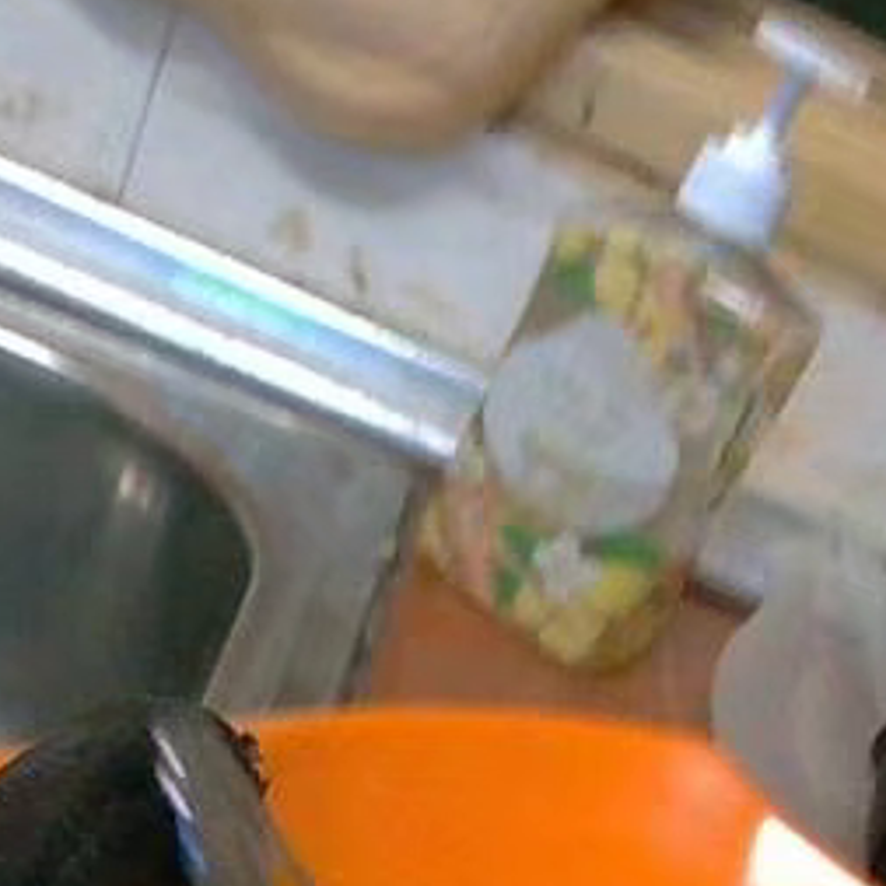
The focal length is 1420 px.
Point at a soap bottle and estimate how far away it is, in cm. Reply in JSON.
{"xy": [660, 341], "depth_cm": 39.0}
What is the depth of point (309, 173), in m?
0.51
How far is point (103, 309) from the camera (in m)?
0.48
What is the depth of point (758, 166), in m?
0.39
